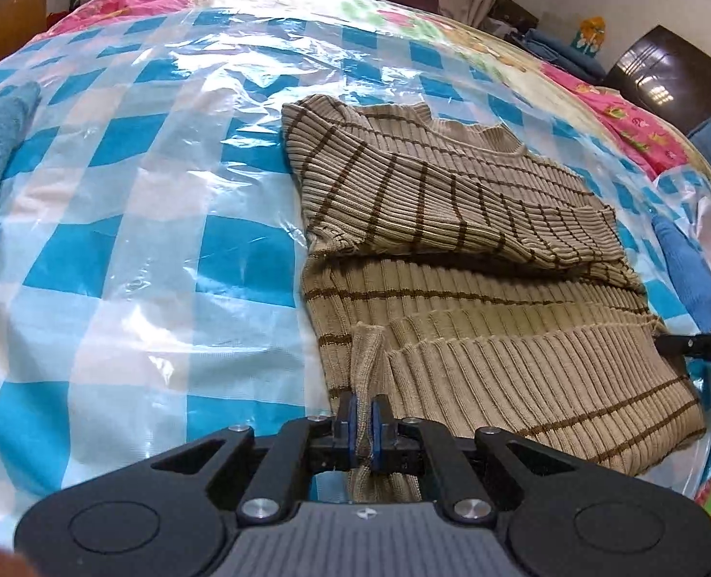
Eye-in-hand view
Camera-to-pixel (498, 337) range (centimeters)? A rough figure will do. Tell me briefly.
Somewhere near 21 centimetres.
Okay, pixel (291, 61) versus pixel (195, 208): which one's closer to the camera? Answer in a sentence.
It looks like pixel (195, 208) is nearer.
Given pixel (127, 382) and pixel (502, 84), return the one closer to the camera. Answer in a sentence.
Pixel (127, 382) is closer to the camera.
